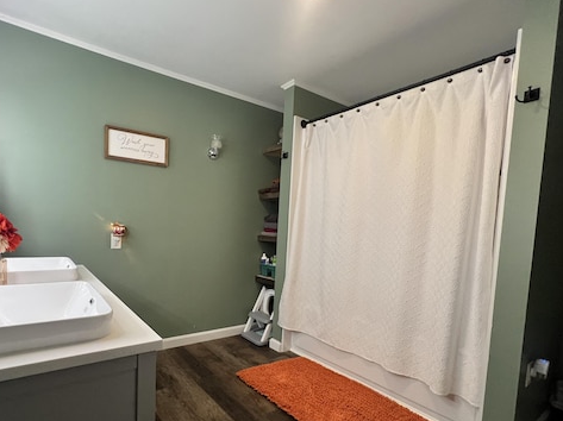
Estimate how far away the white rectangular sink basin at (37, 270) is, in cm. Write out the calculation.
Opposite edges: (6, 271), (77, 268)
Physical size ≈ 35.4 cm
Apparent size = √((77 − 6)² + (271 − 268)²) = 71 px
Focal length ≈ 290 px
Distance = focal length × physical size ÷ apparent size = 290 × 35.4 ÷ 71 = 144.6 cm
